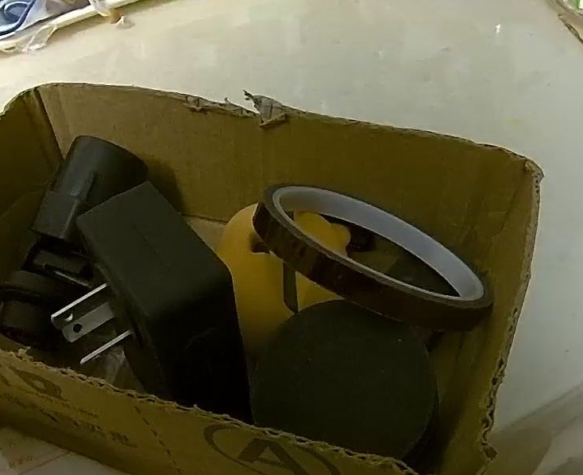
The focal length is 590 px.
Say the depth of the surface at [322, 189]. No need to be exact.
About 24cm
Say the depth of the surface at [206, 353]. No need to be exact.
About 17cm
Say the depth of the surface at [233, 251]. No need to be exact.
About 23cm
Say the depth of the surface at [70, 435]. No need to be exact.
About 20cm
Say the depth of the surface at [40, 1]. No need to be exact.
About 42cm
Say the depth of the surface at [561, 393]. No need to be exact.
About 23cm
